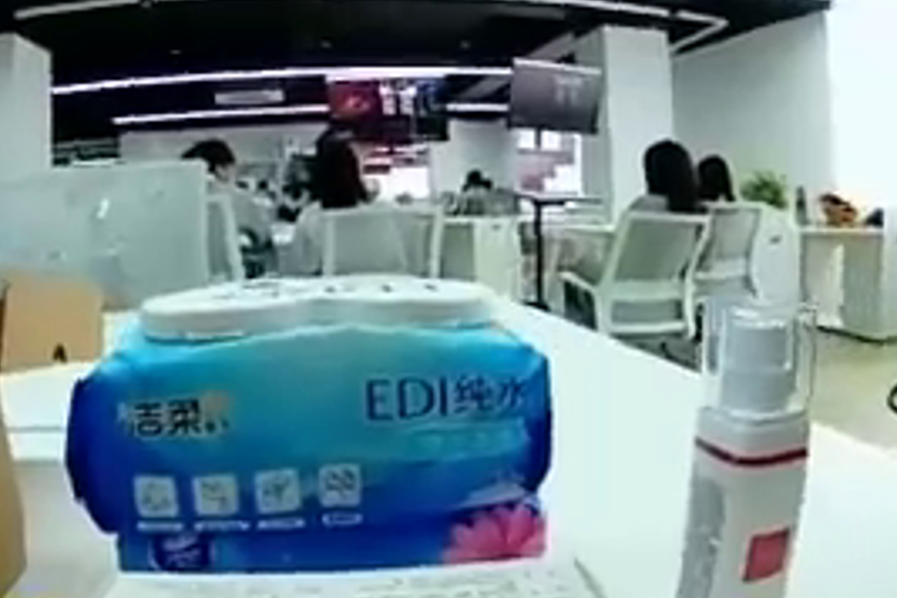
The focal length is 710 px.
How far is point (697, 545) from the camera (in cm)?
17.9
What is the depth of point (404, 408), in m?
0.198
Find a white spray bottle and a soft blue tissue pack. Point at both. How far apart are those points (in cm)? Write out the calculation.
White spray bottle: pixel (750, 458), depth ≈ 16.2 cm
Soft blue tissue pack: pixel (314, 441), depth ≈ 19.7 cm
Difference across the image ≈ 11.5 cm
Depth difference = 19.7 − 16.2 = 3.5 cm
Straight-line distance = √(difference across the image² + depth difference²) = √(11.5² + 3.5²) = 12.0 cm
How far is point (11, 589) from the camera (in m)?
0.262
